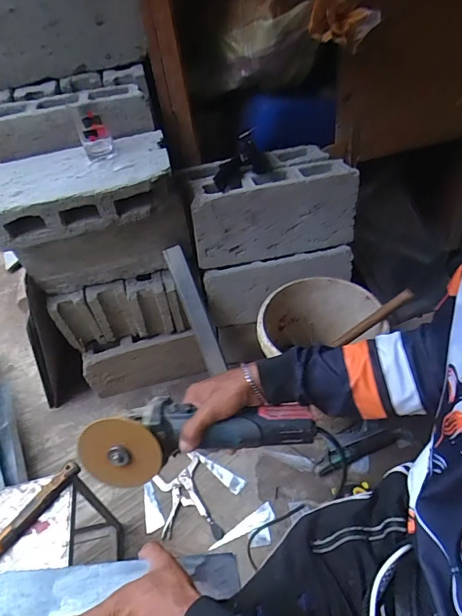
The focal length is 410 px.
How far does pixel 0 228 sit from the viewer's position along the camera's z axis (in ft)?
2.712

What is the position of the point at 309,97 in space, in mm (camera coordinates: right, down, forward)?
(205, -550, 1070)

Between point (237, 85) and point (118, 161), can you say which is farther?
point (237, 85)

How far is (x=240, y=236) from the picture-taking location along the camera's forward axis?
0.997 meters

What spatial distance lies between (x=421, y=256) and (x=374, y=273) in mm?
192

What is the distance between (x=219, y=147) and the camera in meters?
1.494

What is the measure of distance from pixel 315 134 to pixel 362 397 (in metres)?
0.860

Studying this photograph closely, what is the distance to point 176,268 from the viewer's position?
3.341 ft

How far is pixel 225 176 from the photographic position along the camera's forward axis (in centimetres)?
95.3

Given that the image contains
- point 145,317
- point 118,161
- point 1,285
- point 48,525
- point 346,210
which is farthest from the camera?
point 1,285

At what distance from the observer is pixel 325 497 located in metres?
1.000

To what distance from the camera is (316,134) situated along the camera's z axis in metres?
1.116

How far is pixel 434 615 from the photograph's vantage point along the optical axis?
0.319 meters

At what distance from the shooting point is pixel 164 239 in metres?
1.036

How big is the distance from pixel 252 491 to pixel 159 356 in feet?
1.488

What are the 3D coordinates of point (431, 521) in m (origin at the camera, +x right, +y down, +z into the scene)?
(0.156, 0.166, 0.318)

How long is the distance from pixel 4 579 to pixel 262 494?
0.692 m

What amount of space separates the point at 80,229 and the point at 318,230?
0.565 m

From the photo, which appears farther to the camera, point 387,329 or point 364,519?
point 387,329

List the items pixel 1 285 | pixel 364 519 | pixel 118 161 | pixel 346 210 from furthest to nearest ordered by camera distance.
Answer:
1. pixel 1 285
2. pixel 346 210
3. pixel 118 161
4. pixel 364 519

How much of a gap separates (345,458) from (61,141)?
41.00 inches

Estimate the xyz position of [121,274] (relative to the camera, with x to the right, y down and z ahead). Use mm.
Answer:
(-285, -87, 1060)

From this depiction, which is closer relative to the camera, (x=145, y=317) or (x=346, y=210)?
(x=346, y=210)
